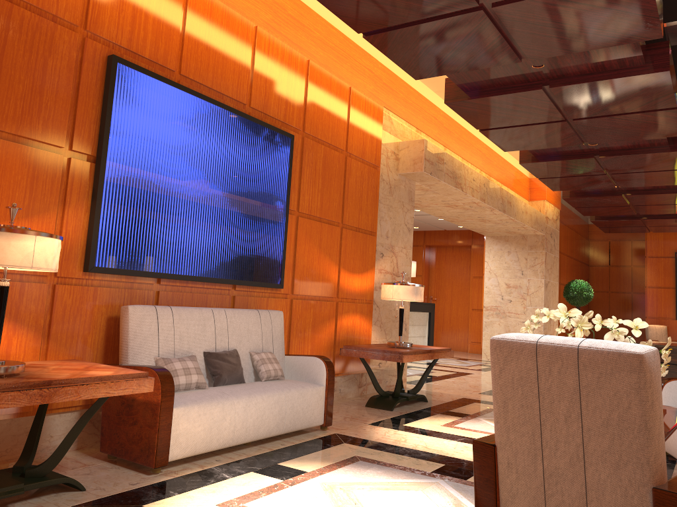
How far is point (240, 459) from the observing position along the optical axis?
3.74 meters

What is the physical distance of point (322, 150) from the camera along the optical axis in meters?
6.05

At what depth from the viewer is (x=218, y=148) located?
15.4ft

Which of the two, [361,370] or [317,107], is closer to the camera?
[317,107]

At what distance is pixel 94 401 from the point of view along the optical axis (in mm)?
3793

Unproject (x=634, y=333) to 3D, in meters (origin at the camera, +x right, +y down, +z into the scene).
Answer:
(1.59, 0.55, 3.14)

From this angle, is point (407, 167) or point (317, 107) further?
point (407, 167)

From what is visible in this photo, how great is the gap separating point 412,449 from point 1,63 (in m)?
3.68

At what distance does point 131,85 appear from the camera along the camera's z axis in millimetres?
4017

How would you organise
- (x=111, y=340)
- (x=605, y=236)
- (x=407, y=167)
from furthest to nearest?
(x=605, y=236)
(x=407, y=167)
(x=111, y=340)

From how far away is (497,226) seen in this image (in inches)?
456

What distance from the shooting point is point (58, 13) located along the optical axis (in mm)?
3634

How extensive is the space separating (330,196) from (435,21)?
7.13 ft

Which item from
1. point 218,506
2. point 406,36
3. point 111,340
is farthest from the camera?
point 406,36

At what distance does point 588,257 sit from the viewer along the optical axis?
18.3m

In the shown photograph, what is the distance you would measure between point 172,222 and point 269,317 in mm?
1159

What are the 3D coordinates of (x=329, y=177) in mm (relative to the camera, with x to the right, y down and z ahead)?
(-94, -555, 6142)

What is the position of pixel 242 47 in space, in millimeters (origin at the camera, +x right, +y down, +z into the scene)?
(-828, -1577, 5043)

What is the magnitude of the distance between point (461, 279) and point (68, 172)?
1252cm

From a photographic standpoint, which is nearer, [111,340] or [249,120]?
[111,340]

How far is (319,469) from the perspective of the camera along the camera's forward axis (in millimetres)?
3628

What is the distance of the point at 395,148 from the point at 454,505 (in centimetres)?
505

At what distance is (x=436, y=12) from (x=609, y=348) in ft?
11.1
